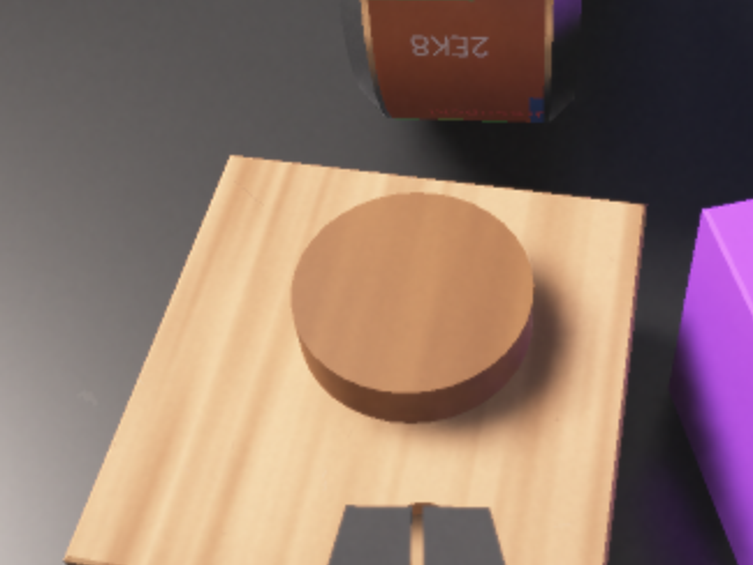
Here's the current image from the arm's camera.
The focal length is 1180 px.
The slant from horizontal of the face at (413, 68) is 81°.
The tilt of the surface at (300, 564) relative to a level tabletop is 0°.
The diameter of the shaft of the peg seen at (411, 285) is 3.1 centimetres.
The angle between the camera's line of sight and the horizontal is 54°.
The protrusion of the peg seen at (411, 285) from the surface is 0.7 centimetres.
